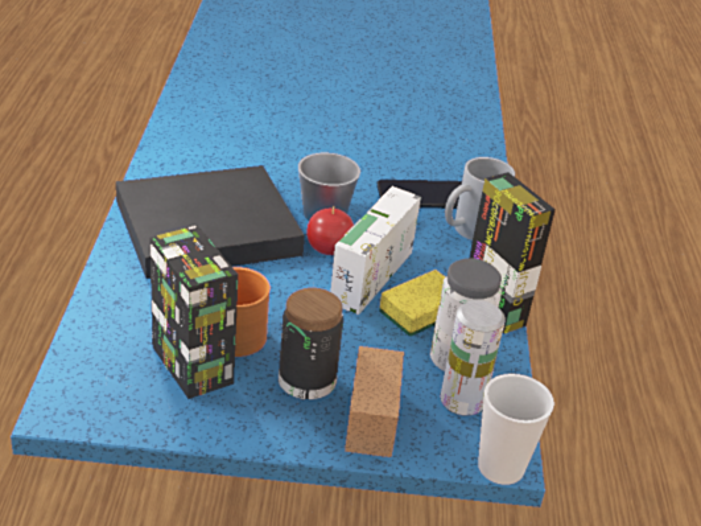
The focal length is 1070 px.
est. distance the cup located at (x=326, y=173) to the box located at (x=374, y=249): 0.25 metres
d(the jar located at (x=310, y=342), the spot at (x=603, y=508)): 1.30 metres
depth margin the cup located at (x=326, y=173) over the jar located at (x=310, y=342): 0.37 metres
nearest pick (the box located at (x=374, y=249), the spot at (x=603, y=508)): The box located at (x=374, y=249)
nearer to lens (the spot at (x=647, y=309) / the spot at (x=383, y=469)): The spot at (x=383, y=469)
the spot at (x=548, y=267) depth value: 2.94 metres
